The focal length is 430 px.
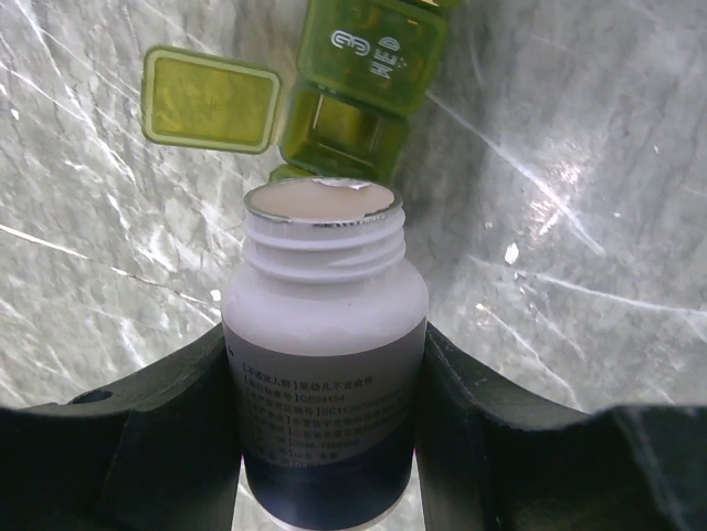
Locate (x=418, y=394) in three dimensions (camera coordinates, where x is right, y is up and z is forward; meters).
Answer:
(0.018, -0.035, 0.118)

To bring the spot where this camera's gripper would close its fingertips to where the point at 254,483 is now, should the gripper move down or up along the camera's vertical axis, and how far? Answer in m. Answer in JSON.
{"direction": "down", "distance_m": 0.039}

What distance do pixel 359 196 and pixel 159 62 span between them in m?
0.073

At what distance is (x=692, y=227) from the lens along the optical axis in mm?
148

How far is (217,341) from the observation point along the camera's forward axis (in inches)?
4.33

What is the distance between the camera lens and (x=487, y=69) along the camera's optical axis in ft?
0.459

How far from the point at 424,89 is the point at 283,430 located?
10.2cm

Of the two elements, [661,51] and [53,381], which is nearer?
[661,51]

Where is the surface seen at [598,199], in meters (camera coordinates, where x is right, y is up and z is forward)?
(0.087, 0.024, 0.152)

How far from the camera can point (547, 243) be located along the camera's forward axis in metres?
0.164

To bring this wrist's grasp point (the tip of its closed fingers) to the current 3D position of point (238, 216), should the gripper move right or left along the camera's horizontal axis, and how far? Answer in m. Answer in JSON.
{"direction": "left", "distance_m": 0.045}

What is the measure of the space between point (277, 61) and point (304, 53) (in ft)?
0.105

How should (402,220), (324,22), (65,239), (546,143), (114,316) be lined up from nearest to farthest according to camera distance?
1. (402,220)
2. (324,22)
3. (546,143)
4. (65,239)
5. (114,316)

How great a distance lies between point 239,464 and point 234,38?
0.142m

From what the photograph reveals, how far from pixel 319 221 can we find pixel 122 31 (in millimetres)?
142

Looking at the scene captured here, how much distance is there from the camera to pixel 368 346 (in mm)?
88

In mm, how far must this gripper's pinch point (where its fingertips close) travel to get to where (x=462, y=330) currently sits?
71

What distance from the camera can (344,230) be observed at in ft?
0.271

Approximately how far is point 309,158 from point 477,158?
6.0 centimetres

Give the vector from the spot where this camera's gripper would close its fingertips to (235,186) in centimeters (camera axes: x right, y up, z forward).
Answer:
(-4.4, 5.3, 3.6)

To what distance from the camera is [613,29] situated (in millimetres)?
127

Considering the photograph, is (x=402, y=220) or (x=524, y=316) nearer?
(x=402, y=220)

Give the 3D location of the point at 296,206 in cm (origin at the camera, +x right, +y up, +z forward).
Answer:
(-1.2, 1.4, 9.6)

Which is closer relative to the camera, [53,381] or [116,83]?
[116,83]

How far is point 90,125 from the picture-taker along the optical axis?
0.188 m

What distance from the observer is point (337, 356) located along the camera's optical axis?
0.086m

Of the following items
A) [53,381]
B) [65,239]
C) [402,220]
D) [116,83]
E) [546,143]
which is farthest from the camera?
[53,381]
